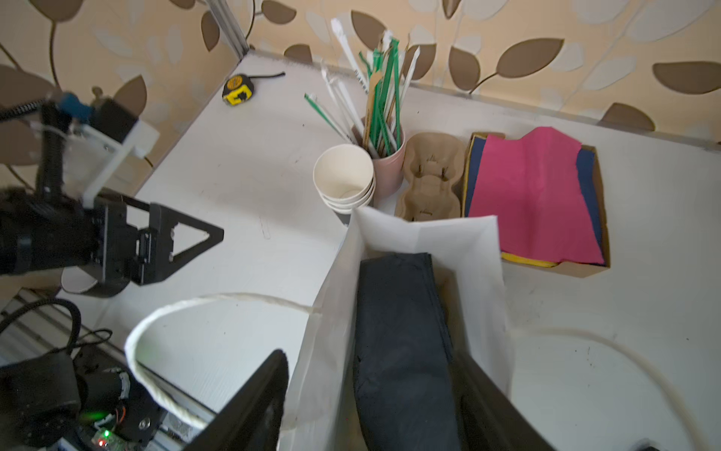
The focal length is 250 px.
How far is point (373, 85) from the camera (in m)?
0.355
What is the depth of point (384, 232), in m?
0.217
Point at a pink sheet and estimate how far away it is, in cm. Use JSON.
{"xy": [527, 190], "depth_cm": 42.3}
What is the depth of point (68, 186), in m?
0.216
